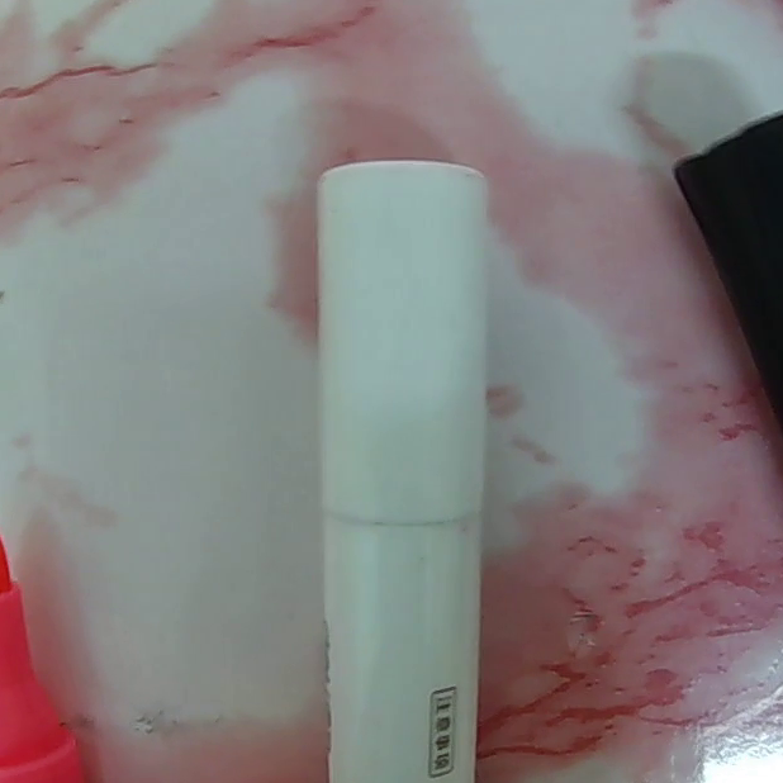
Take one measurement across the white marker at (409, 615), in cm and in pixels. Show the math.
Real span: about 1.4 cm
Opposite edges: (324, 615), (479, 615)
Apparent span = 479 - 324 = 155 px
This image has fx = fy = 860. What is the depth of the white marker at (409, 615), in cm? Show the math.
Distance = focal length * real span / apparent span = 860 * 1.4 / 155 = 7.8 cm
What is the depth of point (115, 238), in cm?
8.7
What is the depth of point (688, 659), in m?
0.086
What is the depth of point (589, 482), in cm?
8.5
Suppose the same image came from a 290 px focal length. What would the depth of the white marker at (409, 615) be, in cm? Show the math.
Distance = focal length * real span / apparent span = 290 * 1.4 / 155 = 2.6 cm
